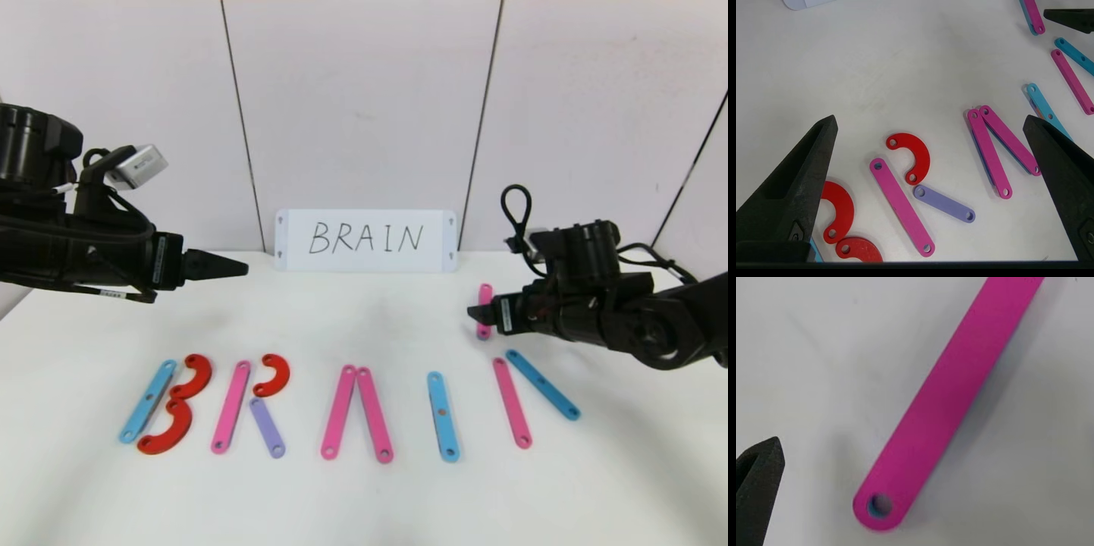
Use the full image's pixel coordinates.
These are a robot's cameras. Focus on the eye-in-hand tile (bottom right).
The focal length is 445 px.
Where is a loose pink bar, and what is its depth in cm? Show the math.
Location: (949, 387)
Edge pixels: (929, 374), (973, 401)
Apparent size = sqrt((973 - 929)^2 + (401 - 374)^2) = 52 px
Actual size: about 2.0 cm
Distance = focal length * actual size / apparent size = 445 * 2.0 / 52 = 17.1 cm
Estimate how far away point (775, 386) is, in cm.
18.6
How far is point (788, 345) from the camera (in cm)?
19.0
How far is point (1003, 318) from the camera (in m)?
0.175
